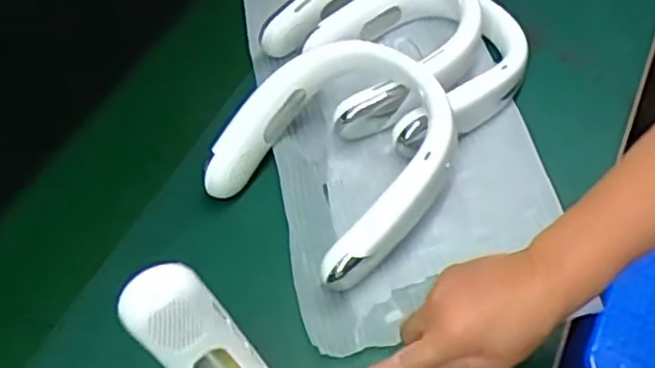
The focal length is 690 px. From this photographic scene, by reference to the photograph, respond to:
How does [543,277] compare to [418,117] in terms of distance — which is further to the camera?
[418,117]

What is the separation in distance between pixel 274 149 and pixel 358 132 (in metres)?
0.086

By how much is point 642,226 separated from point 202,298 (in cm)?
28.6

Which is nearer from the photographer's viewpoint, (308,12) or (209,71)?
(308,12)

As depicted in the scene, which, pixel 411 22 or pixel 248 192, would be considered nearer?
pixel 248 192

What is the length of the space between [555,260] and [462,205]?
0.194 metres

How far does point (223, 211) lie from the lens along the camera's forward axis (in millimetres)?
637

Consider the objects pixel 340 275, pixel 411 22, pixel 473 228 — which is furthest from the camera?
pixel 411 22

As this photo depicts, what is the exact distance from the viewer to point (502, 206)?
63.6 centimetres

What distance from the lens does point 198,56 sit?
916 millimetres

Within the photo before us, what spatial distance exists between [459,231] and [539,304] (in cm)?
18.2

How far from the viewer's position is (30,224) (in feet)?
2.836

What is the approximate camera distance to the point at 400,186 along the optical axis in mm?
571

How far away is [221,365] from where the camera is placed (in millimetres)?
476

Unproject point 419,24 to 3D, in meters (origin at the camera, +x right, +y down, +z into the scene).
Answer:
(0.107, -0.185, 0.804)

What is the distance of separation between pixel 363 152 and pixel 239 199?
0.133 metres

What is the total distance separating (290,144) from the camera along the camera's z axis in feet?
2.237

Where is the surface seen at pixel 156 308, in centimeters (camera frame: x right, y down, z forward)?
(-10.1, 7.4, 40.9)

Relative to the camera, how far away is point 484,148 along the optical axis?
683 millimetres

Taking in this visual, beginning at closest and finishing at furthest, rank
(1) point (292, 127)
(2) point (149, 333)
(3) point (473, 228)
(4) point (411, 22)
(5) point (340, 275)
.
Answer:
(2) point (149, 333) < (5) point (340, 275) < (3) point (473, 228) < (1) point (292, 127) < (4) point (411, 22)

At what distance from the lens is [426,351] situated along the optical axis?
46.0 centimetres

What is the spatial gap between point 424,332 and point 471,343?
0.034 meters

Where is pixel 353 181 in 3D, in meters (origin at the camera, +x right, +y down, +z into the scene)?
(0.025, -0.002, 0.669)
